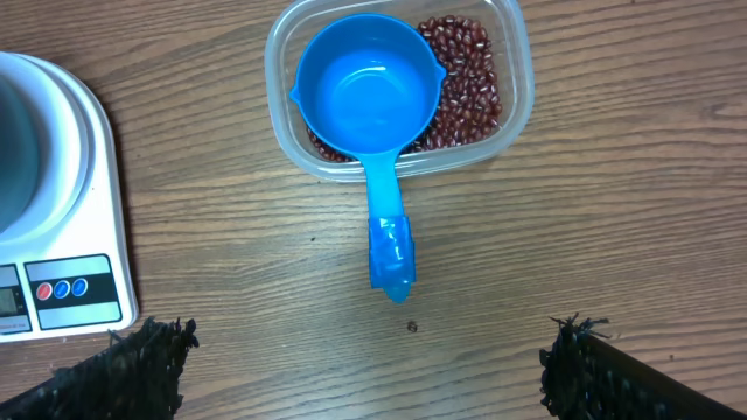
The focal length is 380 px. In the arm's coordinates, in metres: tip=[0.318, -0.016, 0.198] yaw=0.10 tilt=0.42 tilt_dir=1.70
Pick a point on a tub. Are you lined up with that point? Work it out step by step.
Tub: pixel (514, 70)
Spot straight below the gripper: (373, 266)
Gap right in the image ~ 0.086 m
Gap up in the image ~ 0.119 m
Image right, in the arm's axes = (cos(yaw), sin(yaw)) = (cos(0.10), sin(0.10)) = (0.995, 0.100)
Image up, in the arm's axes = (-sin(yaw), cos(yaw)) = (-0.100, 0.995)
Move = gap right * image right + gap up * image up = 0.086 * (0.995, 0.100) + 0.119 * (-0.100, 0.995) = (0.074, 0.127) m
Goal = tip + move = (0.318, -0.016) + (0.074, 0.127) = (0.392, 0.111) m
Distance to move = sqrt(0.074**2 + 0.127**2) = 0.147 m
Lined up (within 0.02 m)? 0.147 >= 0.02, so no
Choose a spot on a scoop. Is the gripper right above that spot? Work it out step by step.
Scoop: pixel (368, 98)
Spot straight below the gripper: (373, 266)
Gap right in the image ~ -0.004 m
Gap up in the image ~ 0.111 m
Image right, in the arm's axes = (cos(yaw), sin(yaw)) = (cos(0.10), sin(0.10)) = (0.995, 0.100)
Image up, in the arm's axes = (-sin(yaw), cos(yaw)) = (-0.100, 0.995)
Move = gap right * image right + gap up * image up = -0.004 * (0.995, 0.100) + 0.111 * (-0.100, 0.995) = (-0.015, 0.110) m
Goal = tip + move = (0.318, -0.016) + (-0.015, 0.110) = (0.303, 0.094) m
Distance to move = sqrt((-0.015)**2 + 0.110**2) = 0.111 m
Lined up (within 0.02 m)? 0.111 >= 0.02, so no
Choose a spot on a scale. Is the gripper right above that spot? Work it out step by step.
Scale: pixel (70, 165)
Spot straight below the gripper: (373, 266)
Gap right in the image ~ -0.220 m
Gap up in the image ~ 0.063 m
Image right, in the arm's axes = (cos(yaw), sin(yaw)) = (cos(0.10), sin(0.10)) = (0.995, 0.100)
Image up, in the arm's axes = (-sin(yaw), cos(yaw)) = (-0.100, 0.995)
Move = gap right * image right + gap up * image up = -0.220 * (0.995, 0.100) + 0.063 * (-0.100, 0.995) = (-0.225, 0.041) m
Goal = tip + move = (0.318, -0.016) + (-0.225, 0.041) = (0.093, 0.025) m
Distance to move = sqrt((-0.225)**2 + 0.041**2) = 0.229 m
Lined up (within 0.02 m)? 0.229 >= 0.02, so no
